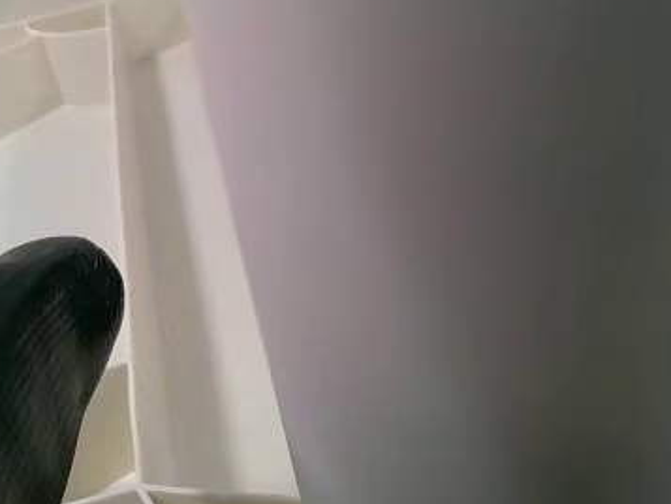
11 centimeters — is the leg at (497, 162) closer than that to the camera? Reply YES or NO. YES.
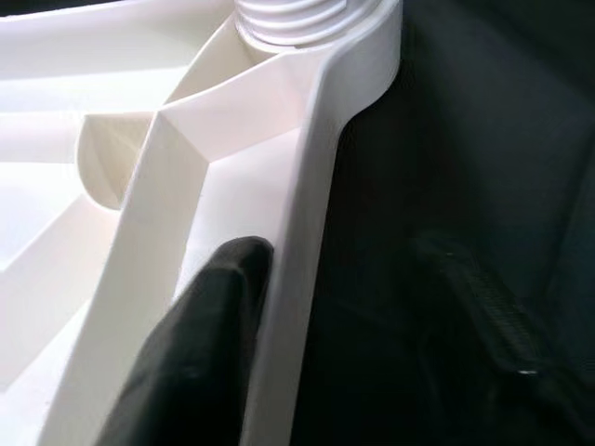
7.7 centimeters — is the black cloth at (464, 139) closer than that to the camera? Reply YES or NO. NO.
